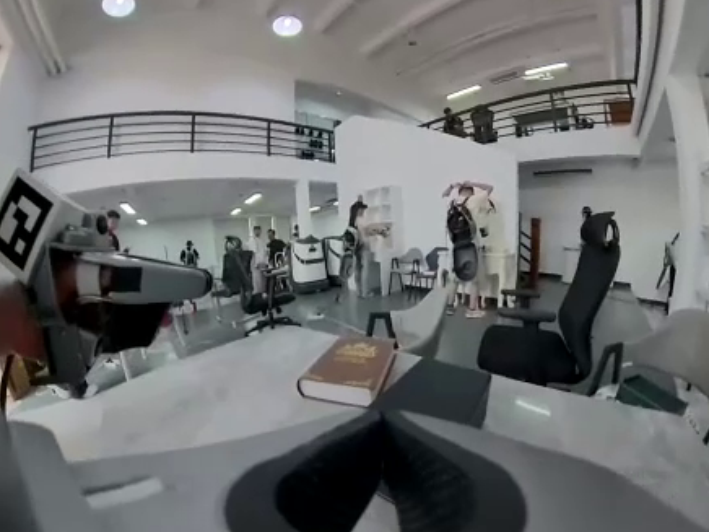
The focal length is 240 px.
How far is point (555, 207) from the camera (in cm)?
424.2
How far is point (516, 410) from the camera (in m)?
0.396
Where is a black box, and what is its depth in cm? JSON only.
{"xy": [439, 392], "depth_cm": 34.5}
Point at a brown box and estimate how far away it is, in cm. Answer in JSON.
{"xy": [348, 370], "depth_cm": 48.8}
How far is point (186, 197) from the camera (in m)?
4.219
